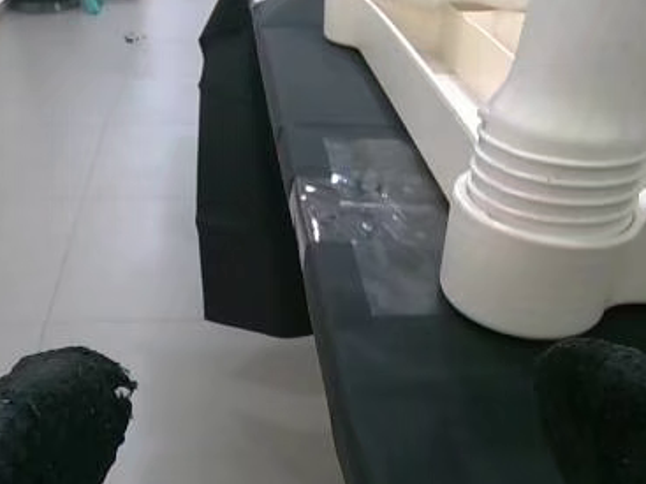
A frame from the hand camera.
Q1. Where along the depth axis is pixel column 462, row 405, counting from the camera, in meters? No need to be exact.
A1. 0.22

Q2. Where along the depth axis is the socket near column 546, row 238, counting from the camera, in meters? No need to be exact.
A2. 0.22

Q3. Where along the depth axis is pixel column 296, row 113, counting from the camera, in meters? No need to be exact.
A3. 0.42

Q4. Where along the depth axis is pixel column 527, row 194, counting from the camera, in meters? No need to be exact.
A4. 0.22

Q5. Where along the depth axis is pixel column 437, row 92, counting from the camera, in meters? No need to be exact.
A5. 0.34

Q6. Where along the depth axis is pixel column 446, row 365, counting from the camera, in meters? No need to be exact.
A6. 0.23

